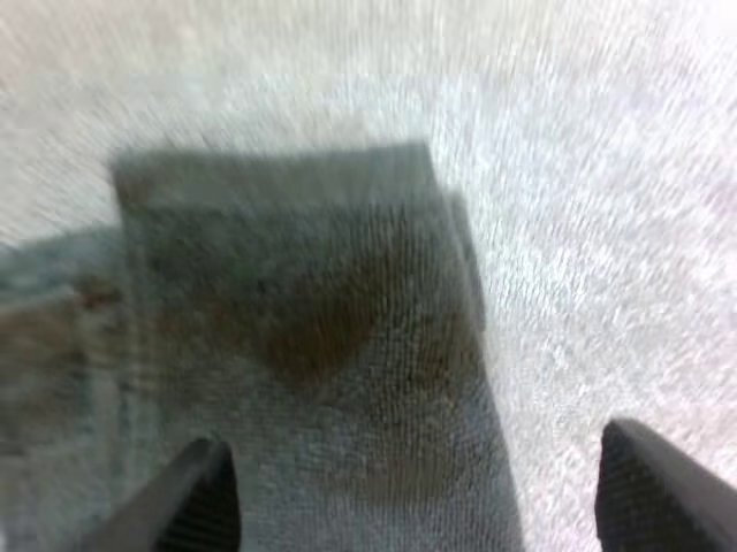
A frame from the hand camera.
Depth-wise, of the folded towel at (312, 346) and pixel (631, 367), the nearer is the folded towel at (312, 346).
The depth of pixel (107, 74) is 9.1 inches.
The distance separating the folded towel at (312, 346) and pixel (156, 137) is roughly 3.8 inches.
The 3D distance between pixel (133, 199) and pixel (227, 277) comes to 1.3 inches.
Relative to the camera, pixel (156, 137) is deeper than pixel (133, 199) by 1.7 inches.
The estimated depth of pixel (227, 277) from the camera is 7.5 inches.
